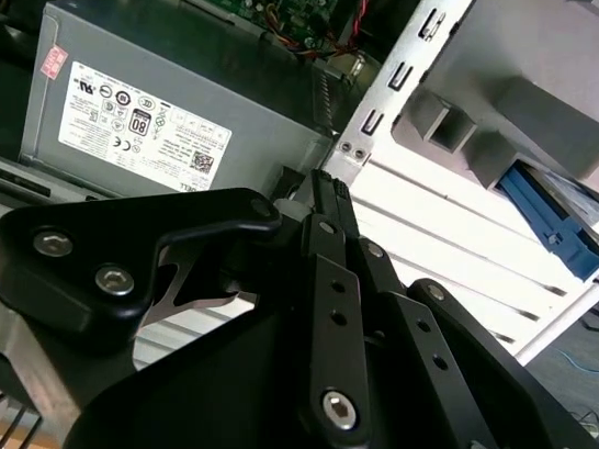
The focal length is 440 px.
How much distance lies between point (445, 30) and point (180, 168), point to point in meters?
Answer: 0.135 meters or so.
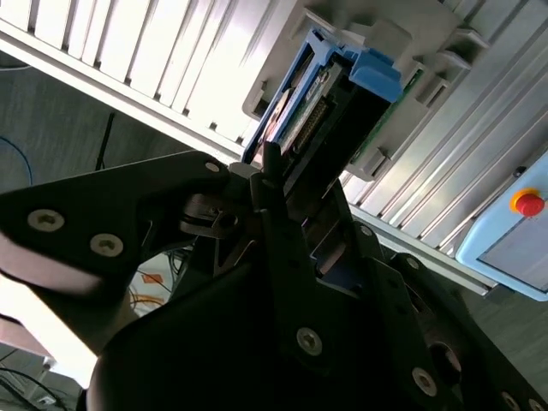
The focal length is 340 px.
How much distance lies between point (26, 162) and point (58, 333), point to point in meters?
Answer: 1.669 meters or so.
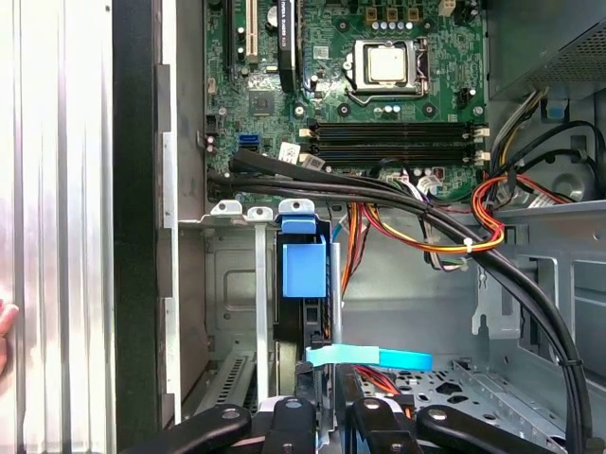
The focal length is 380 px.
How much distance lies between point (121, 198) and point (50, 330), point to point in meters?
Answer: 0.249 meters or so.
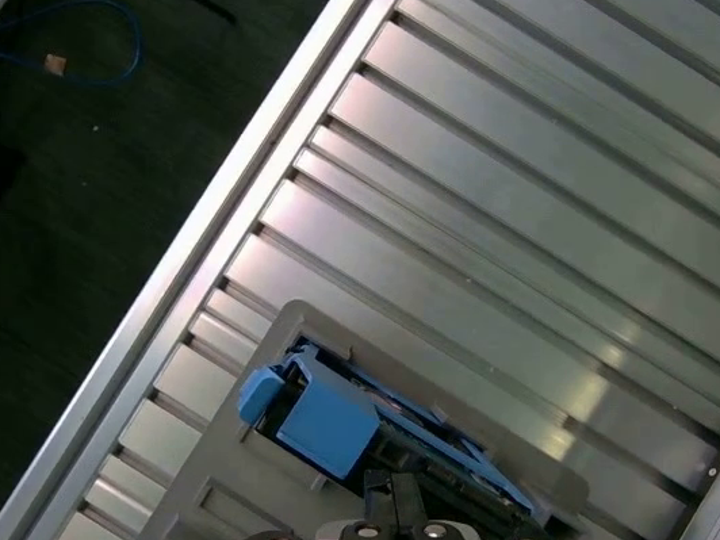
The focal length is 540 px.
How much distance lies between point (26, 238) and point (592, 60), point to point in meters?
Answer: 1.165 meters or so.
